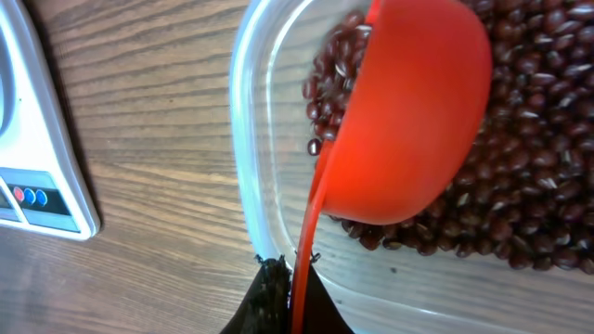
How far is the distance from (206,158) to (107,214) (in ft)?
0.384

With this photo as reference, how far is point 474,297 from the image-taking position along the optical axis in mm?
156

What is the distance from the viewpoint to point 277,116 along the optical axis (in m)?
0.162

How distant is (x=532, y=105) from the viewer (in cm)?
9.9

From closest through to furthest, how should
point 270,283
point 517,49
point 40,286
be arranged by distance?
1. point 270,283
2. point 517,49
3. point 40,286

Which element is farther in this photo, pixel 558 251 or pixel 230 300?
pixel 230 300

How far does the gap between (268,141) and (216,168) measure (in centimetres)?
4.2

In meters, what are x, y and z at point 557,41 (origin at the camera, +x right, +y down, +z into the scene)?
(0.083, -0.039, 0.095)

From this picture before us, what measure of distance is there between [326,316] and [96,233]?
26.1 cm

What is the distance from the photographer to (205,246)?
212 millimetres

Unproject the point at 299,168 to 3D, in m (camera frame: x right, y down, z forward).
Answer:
(0.003, 0.001, 0.167)

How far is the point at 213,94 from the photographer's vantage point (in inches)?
6.74

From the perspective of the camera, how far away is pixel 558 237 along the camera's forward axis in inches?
3.93

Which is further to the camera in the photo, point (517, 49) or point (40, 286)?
point (40, 286)

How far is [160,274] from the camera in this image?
0.787 ft

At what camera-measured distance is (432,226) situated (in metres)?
0.114
